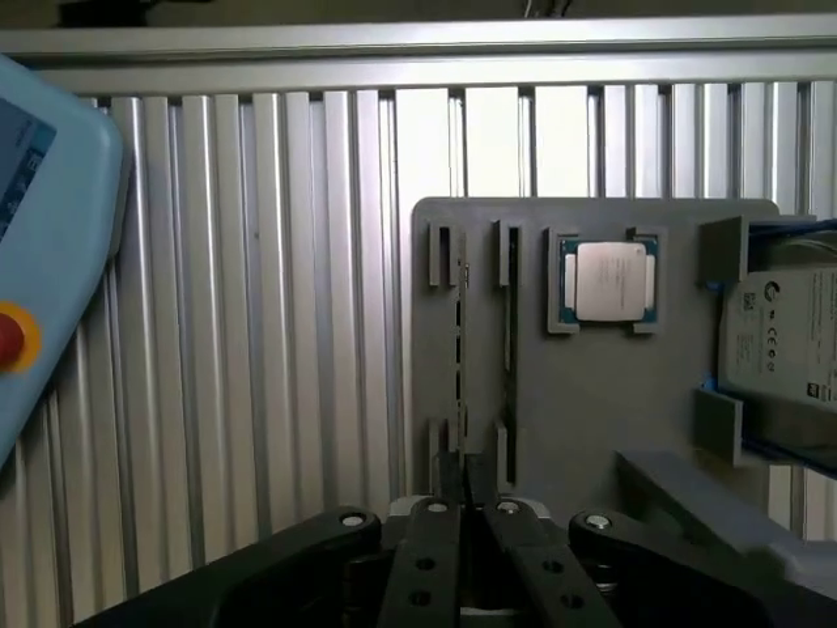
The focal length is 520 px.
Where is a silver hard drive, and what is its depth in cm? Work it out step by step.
Pixel: (785, 340)
Edge pixels: (777, 226), (777, 454)
Apparent size = 454 − 226 = 228 px
Physical size ≈ 10.9 cm
Distance = focal length × physical size / apparent size = 520 × 10.9 / 228 = 24.9 cm
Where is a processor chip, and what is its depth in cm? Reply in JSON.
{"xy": [610, 281], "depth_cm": 27.5}
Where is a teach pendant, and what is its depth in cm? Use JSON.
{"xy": [46, 247], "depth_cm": 25.6}
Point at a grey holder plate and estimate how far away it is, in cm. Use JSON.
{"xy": [589, 393], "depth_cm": 29.2}
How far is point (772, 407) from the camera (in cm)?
24.5
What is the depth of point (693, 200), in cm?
28.8
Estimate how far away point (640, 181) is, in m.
0.29
